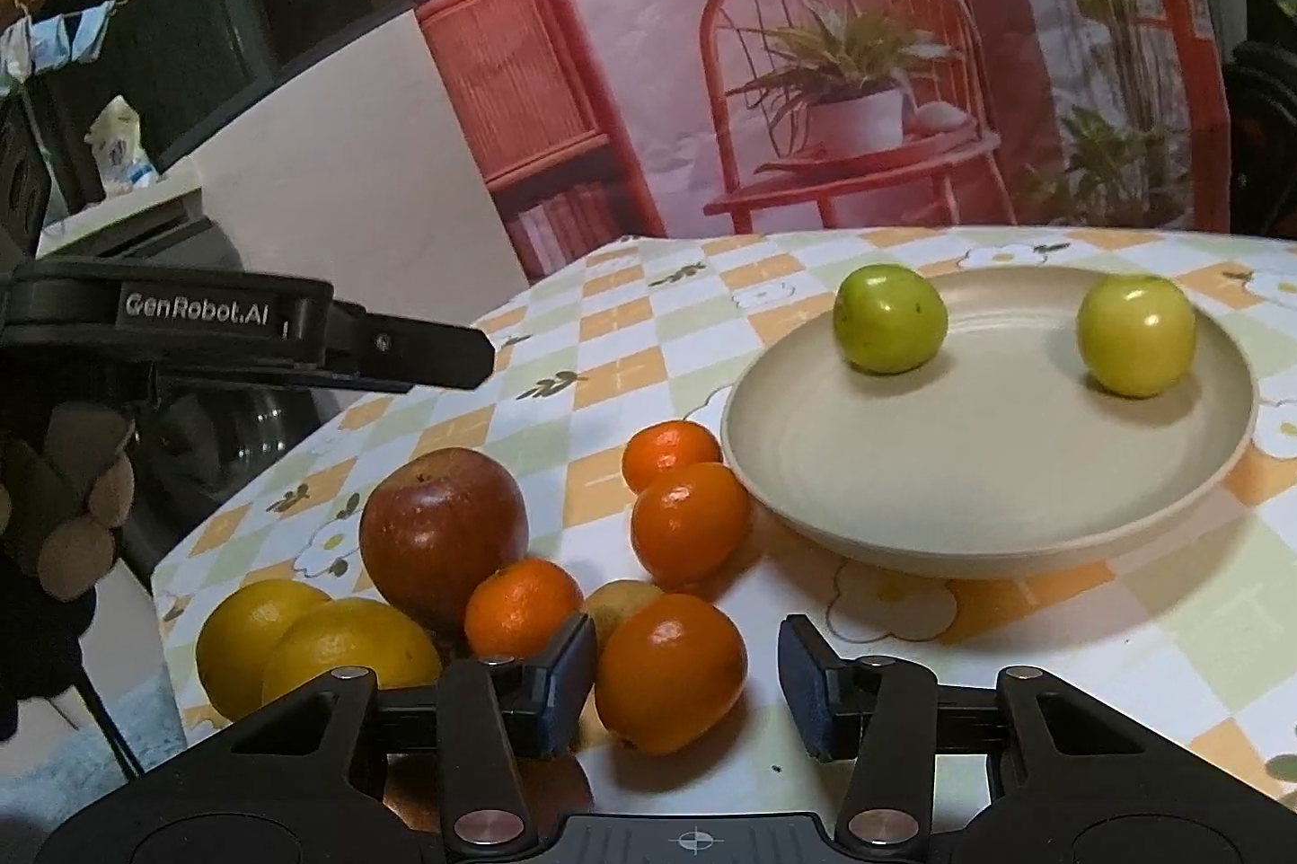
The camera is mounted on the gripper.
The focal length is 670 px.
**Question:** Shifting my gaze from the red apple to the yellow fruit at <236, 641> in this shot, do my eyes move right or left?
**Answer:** left

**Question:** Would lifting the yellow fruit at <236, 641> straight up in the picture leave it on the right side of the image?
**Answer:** no

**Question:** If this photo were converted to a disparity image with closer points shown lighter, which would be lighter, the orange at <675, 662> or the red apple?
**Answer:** the orange

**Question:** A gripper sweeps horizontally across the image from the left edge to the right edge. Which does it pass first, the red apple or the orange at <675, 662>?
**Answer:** the red apple

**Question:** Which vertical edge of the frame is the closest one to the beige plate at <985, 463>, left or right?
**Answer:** right

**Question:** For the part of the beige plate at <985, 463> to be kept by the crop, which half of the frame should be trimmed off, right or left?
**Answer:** left

